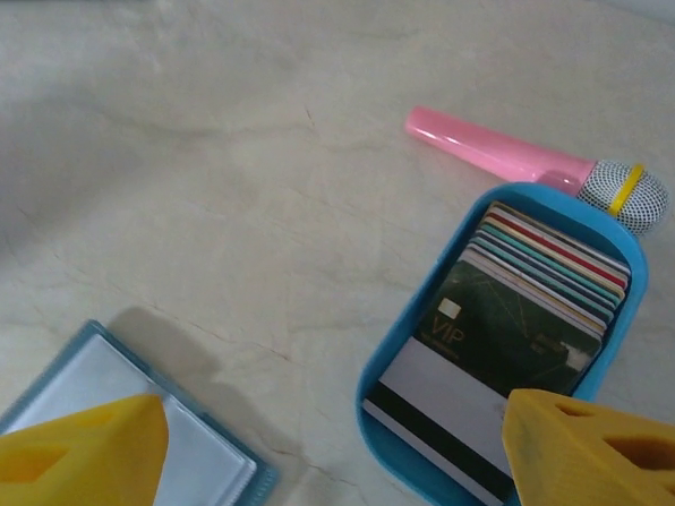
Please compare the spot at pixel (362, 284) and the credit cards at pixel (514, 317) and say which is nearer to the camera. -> The credit cards at pixel (514, 317).
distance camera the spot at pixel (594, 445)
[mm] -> 68 millimeters.
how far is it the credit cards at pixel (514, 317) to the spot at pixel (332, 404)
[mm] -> 116 millimeters.
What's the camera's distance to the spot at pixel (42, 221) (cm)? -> 33.2 centimeters.
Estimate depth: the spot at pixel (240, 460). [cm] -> 24.3 centimeters.
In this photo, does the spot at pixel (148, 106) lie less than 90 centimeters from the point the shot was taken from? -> Yes.
